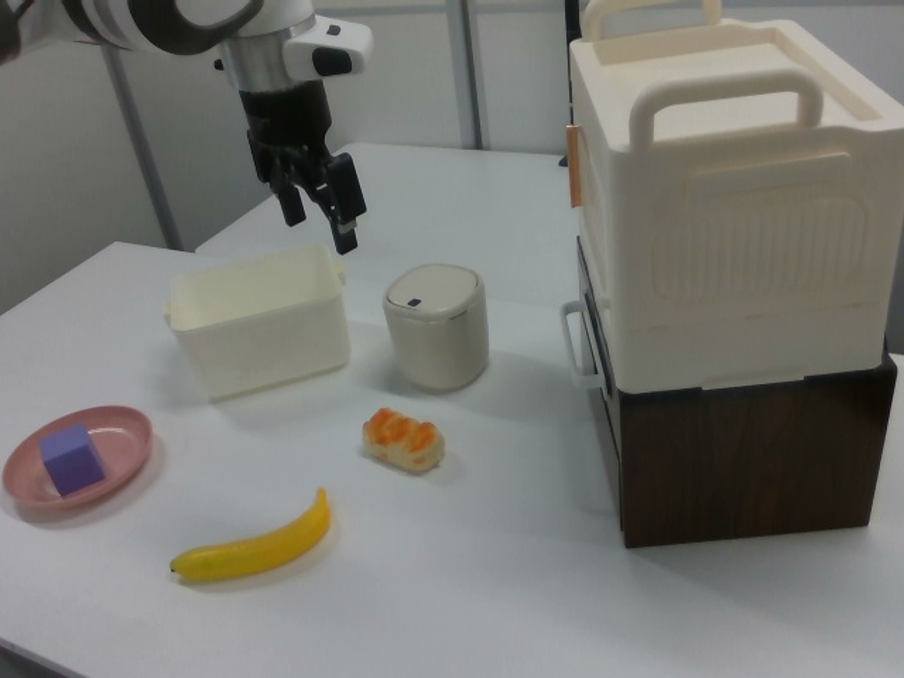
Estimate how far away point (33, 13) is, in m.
0.656
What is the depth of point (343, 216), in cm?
78.3
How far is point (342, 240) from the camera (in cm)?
82.2
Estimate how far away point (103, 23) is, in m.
0.642
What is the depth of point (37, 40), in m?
0.667
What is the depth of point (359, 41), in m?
0.726
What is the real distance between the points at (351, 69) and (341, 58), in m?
0.012
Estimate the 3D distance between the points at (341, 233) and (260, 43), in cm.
18.9
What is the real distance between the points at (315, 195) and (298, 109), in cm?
8.1
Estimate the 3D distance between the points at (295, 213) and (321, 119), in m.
0.143
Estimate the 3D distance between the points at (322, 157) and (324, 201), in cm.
4.1
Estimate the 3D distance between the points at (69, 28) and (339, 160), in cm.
23.6
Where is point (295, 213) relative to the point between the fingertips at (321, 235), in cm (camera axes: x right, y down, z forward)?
-3.0, -2.5, 2.2
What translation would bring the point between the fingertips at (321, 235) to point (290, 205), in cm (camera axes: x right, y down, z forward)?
-3.4, -3.2, 1.3
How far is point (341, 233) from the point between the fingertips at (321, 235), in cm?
5.8
